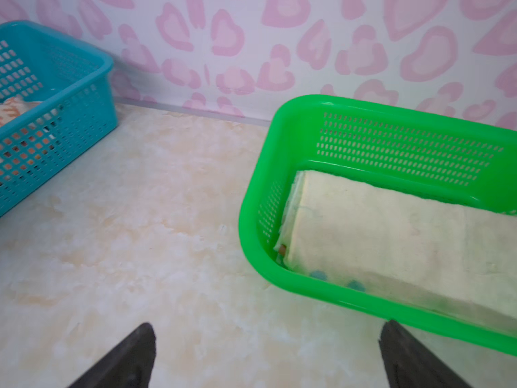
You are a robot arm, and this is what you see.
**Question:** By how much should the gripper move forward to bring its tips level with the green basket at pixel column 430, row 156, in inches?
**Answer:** 11 inches

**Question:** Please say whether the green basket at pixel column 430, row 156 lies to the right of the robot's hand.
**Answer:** yes

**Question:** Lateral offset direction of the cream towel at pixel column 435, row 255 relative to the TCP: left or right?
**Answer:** right

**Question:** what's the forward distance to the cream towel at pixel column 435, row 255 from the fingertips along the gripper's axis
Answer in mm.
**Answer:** 145 millimetres

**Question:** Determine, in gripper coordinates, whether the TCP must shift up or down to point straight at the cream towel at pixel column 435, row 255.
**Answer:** down

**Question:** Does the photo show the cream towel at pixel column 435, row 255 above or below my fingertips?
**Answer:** above

